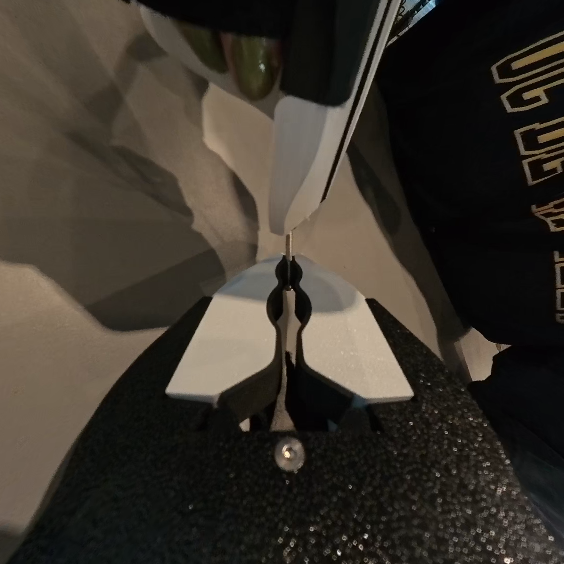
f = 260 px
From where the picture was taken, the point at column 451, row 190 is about 0.25m away.
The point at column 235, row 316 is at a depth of 0.09m.
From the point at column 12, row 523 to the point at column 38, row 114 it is 0.13m.
